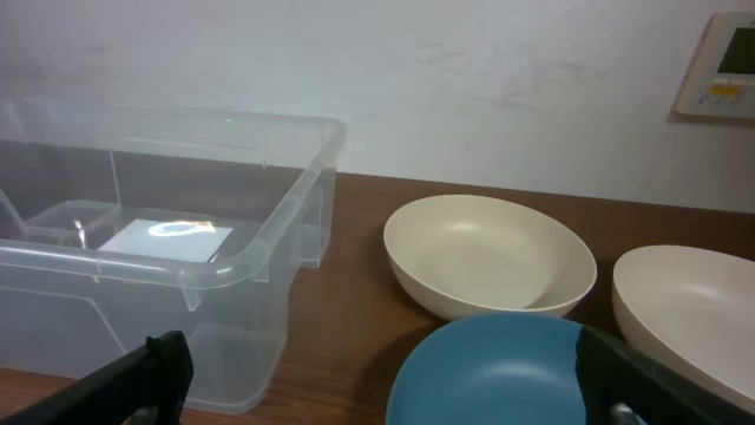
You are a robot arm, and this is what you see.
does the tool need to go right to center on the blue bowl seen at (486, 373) yes
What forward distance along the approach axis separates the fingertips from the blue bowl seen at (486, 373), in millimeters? 135 mm
